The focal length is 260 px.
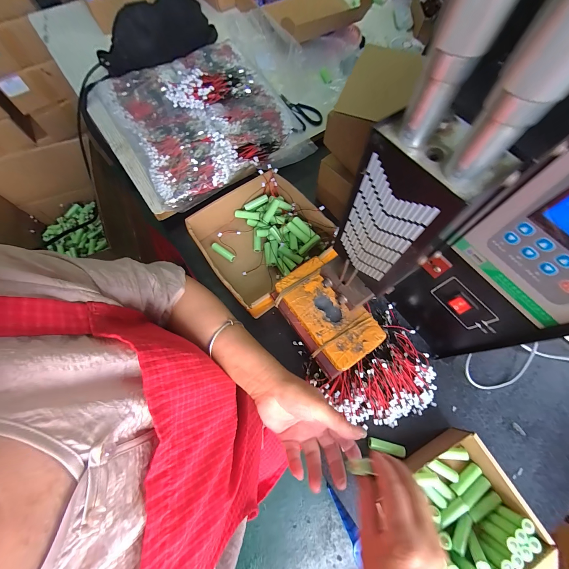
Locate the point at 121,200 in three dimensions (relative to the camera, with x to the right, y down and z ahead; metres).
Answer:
(-0.484, -0.249, 0.767)

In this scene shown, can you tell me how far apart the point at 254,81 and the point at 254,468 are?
28.10 inches

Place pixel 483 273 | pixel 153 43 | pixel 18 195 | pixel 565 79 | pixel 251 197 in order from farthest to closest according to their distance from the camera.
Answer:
pixel 18 195, pixel 153 43, pixel 251 197, pixel 483 273, pixel 565 79

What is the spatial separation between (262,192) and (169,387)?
15.93 inches

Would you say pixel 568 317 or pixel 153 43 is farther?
pixel 153 43

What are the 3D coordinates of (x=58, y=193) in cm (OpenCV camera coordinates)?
(-67.6, -27.2, 77.1)

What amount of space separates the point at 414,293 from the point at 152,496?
0.429 metres

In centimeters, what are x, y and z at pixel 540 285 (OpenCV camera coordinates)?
(22.5, 0.1, 22.7)

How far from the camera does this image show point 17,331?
173 millimetres

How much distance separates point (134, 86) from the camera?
1.832 feet

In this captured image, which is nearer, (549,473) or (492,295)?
(492,295)

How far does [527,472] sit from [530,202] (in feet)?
1.338

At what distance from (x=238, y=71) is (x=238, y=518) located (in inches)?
30.86

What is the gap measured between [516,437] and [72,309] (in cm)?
58.7

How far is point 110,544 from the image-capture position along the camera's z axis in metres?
0.154

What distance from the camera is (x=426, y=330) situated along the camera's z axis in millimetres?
440

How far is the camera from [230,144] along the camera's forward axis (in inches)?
19.60

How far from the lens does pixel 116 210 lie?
76.4 centimetres

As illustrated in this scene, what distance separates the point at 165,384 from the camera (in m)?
0.220

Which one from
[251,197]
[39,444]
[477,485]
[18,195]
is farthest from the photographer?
[18,195]

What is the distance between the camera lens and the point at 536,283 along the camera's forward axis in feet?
0.750

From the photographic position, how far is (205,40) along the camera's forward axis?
61.2 cm

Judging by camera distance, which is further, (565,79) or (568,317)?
(568,317)
